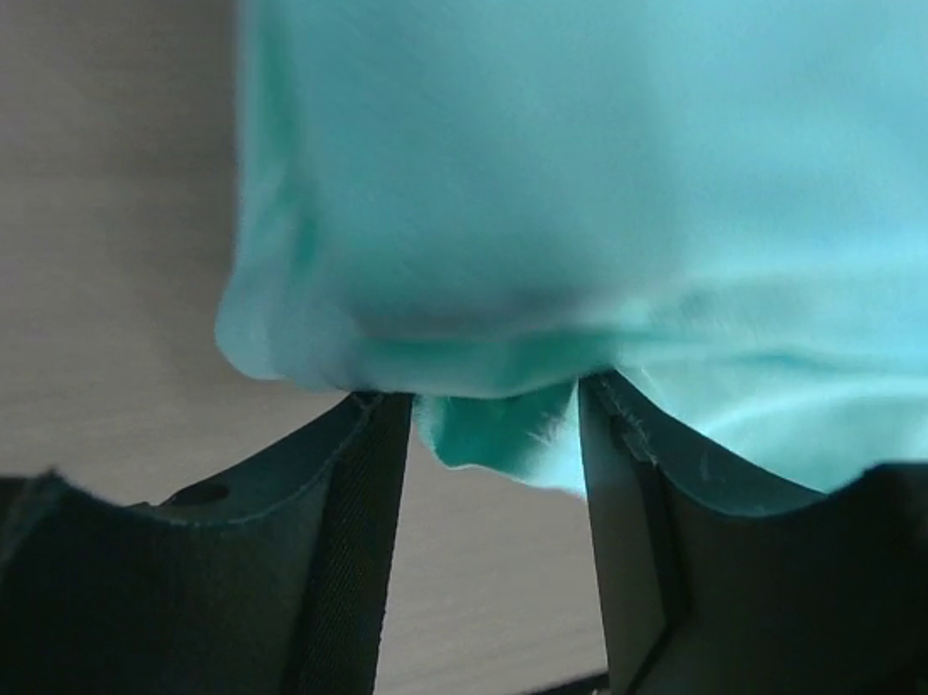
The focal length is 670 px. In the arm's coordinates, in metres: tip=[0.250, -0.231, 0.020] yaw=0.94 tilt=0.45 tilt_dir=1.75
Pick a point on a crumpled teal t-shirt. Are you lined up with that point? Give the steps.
Crumpled teal t-shirt: at (648, 136)
Going straight down, the gripper lands at: (499, 373)
Error right in the picture ~ 0.025 m
Error up in the picture ~ 0.055 m
Picture right, in the arm's axes = (cos(yaw), sin(yaw)) = (cos(0.94), sin(0.94)) = (0.590, 0.808)
Picture up, in the arm's axes = (-sin(yaw), cos(yaw)) = (-0.808, 0.590)
Move = error right * picture right + error up * picture up = 0.025 * (0.590, 0.808) + 0.055 * (-0.808, 0.590) = (-0.030, 0.053) m
Goal = tip + move = (0.250, -0.231) + (-0.030, 0.053) = (0.220, -0.178) m
Distance to move = sqrt((-0.030)**2 + 0.053**2) = 0.061 m
Lined up (within 0.02 m)? 0.061 >= 0.02, so no
